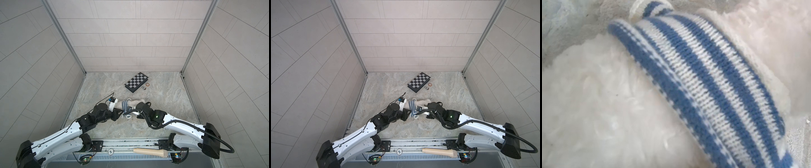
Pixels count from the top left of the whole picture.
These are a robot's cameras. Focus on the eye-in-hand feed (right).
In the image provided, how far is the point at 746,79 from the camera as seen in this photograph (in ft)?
0.36

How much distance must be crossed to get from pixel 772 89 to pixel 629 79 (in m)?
0.07

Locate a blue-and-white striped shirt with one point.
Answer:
[704, 74]

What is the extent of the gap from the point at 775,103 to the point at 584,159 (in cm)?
9.1

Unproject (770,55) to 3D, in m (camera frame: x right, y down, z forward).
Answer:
(0.055, -0.015, 0.122)

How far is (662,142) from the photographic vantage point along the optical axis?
0.11 meters

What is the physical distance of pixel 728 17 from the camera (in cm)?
13.3

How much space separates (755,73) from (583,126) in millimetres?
81

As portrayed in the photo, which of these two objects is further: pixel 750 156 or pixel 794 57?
pixel 794 57

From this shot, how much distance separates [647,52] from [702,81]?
2.8cm

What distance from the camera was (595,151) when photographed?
108mm

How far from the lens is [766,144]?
10.5 cm

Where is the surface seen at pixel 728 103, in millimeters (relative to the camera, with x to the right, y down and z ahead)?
(25, 9, 105)

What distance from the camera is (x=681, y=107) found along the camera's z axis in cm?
10.3

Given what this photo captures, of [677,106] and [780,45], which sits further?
[780,45]

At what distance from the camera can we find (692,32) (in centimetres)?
11.6

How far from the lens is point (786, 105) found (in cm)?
11.7
